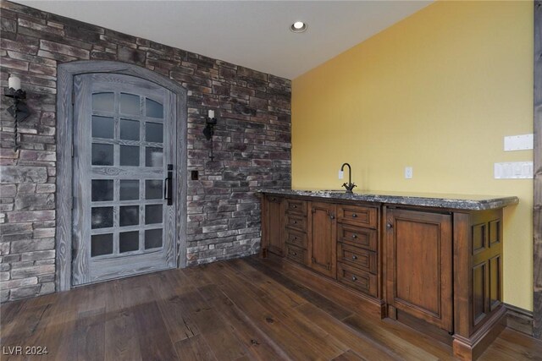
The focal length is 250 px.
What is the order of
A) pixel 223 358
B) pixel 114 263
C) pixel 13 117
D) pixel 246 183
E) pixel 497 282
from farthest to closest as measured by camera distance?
pixel 246 183 → pixel 114 263 → pixel 13 117 → pixel 497 282 → pixel 223 358

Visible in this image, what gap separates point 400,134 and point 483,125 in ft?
2.20

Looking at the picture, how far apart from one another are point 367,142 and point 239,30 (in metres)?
1.88

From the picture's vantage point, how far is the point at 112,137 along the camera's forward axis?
2.79m

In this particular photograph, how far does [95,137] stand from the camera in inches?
107

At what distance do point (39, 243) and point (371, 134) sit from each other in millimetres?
3545

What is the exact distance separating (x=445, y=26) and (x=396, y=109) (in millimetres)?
765

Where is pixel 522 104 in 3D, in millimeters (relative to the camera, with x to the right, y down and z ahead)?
(1808, -549, 1828)

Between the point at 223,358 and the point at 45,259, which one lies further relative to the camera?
the point at 45,259

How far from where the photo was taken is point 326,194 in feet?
7.89

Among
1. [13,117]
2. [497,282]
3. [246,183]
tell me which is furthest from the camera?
[246,183]

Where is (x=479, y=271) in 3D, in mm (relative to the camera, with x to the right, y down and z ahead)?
(1380, 605, 1679)

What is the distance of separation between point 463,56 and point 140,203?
11.4ft

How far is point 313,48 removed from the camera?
3125 millimetres

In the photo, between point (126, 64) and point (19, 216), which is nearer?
point (19, 216)

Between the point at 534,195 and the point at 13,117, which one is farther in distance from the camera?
the point at 13,117

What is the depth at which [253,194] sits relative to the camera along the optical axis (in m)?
3.74

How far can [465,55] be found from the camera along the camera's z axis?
6.91 ft

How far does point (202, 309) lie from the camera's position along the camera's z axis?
2180 mm

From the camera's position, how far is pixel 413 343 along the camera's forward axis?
1721 millimetres

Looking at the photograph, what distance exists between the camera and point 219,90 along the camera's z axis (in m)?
3.44

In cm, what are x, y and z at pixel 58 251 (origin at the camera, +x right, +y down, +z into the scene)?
(-210, 70, 251)

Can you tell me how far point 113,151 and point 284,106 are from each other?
8.14 feet
